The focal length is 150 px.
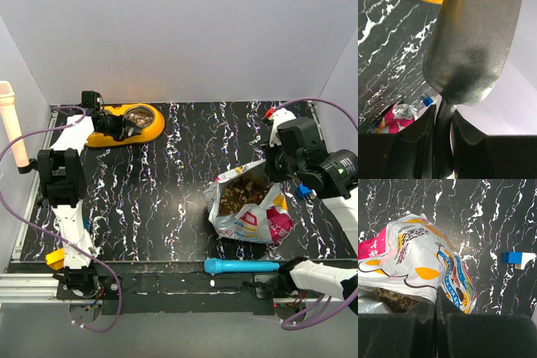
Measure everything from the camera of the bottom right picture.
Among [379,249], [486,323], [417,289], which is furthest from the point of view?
[379,249]

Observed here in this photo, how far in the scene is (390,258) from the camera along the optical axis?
16.2cm

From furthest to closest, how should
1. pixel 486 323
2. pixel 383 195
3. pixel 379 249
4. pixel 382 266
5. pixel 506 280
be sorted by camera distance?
1. pixel 506 280
2. pixel 383 195
3. pixel 379 249
4. pixel 382 266
5. pixel 486 323

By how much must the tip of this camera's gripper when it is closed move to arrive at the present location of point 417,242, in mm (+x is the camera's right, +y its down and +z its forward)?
(-23, -51, 19)

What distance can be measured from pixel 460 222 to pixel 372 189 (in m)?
0.27

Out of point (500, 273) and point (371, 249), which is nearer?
point (371, 249)

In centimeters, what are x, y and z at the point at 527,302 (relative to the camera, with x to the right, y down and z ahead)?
(25.4, 10.7, 47.5)

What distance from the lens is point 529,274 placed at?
0.47m

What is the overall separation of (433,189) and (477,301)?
35.8cm

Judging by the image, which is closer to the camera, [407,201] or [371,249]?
[371,249]

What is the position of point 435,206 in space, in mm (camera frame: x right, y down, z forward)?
(-36, -179, 423)

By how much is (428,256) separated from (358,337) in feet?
0.42

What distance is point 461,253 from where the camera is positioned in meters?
0.44

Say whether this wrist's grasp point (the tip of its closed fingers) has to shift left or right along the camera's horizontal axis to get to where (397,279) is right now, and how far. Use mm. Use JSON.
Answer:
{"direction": "left", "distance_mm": 32}

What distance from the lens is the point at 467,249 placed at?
0.44 meters

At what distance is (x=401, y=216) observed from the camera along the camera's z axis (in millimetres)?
415

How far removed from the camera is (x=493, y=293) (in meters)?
0.46

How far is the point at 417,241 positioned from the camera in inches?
6.72

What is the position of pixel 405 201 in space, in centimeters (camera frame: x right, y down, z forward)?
(-12.0, -19.3, 41.3)

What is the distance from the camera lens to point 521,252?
1.510 ft

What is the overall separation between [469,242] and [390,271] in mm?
335

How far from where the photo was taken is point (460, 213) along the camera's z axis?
17.00 inches

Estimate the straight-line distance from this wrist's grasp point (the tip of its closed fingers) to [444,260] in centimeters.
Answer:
3.6

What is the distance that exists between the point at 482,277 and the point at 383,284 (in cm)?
37.0

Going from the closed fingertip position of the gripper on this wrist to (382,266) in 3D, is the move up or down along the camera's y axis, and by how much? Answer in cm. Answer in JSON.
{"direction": "up", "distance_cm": 2.4}

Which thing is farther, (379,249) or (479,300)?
(479,300)

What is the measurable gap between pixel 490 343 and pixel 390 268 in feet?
0.43
